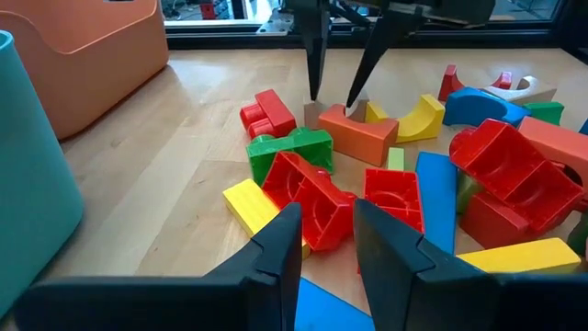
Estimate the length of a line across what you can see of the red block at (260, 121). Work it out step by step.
Actual size ≈ 3.9 cm
Opposite edges: (248, 132), (284, 104)
Size in pixels = √((284 − 248)² + (132 − 104)²) = 46 px
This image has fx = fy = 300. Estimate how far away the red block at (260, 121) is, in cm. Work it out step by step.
Distance = focal length × actual size / size in pixels = 300 × 3.9 / 46 = 25.4 cm
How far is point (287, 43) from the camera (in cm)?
46.4
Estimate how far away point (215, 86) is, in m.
0.378
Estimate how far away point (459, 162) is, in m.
0.164
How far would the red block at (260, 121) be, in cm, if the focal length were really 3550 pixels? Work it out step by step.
Distance = focal length × actual size / size in pixels = 3550 × 3.9 / 46 = 301.0 cm
